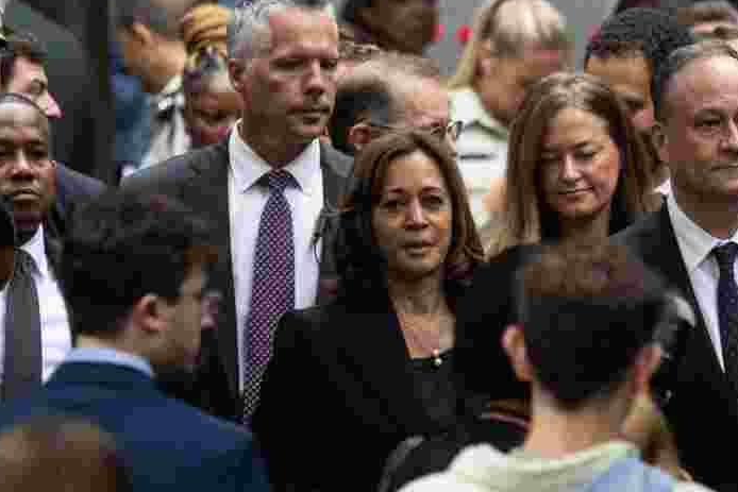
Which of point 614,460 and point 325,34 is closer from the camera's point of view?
point 614,460

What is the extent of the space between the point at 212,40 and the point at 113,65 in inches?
159

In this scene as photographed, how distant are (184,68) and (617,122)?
186 inches

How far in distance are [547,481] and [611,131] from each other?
5.02 metres

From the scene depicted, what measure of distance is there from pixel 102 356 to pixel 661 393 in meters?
2.89

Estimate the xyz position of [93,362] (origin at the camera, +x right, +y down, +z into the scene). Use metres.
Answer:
(-0.54, 0.23, 10.49)

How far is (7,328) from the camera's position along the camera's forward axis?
14326mm

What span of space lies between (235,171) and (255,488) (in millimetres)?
4744

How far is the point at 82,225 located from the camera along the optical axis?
35.5 ft

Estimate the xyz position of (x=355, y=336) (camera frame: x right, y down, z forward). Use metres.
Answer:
(-0.03, 0.23, 13.47)

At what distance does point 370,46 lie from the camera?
17722 mm

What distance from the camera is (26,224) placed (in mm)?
14960

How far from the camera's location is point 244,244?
14901 millimetres

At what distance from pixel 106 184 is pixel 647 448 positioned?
6.89 metres

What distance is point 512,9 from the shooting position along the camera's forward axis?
19.9m

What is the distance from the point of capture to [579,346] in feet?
32.5

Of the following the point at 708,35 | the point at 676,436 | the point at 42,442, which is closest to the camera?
the point at 42,442

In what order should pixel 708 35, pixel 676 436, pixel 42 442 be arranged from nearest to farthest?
pixel 42 442, pixel 676 436, pixel 708 35

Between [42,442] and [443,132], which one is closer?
[42,442]

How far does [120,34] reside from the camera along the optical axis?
70.3ft

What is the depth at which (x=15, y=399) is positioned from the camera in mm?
10855

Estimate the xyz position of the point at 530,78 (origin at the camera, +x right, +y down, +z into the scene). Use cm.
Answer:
(60, -62, 1972)

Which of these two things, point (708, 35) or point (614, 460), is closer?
point (614, 460)
